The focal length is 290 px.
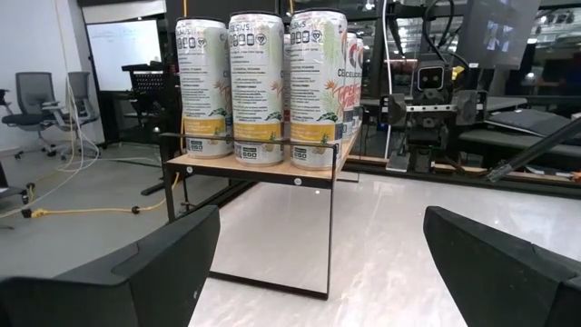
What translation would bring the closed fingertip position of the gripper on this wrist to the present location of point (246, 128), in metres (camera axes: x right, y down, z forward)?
(-0.058, -0.058, 0.195)

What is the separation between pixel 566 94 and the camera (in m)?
3.17

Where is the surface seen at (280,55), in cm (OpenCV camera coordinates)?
(-1.3, -11.2, 29.6)

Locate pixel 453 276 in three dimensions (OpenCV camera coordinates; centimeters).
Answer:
(4.9, 3.4, 8.9)

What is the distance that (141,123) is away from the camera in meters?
2.79

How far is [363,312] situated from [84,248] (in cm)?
228.2

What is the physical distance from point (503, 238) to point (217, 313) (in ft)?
1.03

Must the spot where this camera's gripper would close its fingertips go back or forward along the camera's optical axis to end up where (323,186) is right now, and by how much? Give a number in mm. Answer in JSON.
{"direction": "forward", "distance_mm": 172}

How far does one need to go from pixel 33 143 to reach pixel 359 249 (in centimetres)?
514.6

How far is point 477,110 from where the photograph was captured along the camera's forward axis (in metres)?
0.52

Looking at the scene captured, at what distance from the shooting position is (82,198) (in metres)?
2.77

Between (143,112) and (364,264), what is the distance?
102.35 inches

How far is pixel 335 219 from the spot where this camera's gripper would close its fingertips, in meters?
0.43

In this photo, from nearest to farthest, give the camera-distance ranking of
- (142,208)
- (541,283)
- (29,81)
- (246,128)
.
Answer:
(541,283) < (246,128) < (142,208) < (29,81)

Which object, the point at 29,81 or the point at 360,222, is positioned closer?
the point at 360,222

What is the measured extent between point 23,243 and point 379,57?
258.5 centimetres

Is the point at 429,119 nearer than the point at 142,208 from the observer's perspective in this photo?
Yes

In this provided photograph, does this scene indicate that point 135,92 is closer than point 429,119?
No

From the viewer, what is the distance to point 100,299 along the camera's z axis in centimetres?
5.2

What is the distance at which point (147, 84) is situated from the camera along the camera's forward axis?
94.70 inches

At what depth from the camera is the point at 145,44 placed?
12.005 ft

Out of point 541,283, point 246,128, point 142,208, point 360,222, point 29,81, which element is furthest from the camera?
point 29,81

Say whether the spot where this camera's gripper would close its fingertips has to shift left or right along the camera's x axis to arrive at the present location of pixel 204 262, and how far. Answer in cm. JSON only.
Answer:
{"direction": "left", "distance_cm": 3.8}

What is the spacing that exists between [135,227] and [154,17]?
2804 millimetres

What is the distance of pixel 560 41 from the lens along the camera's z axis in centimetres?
312.1

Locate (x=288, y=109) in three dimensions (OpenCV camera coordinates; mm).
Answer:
(-5, -62, 321)

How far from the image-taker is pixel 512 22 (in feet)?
3.35
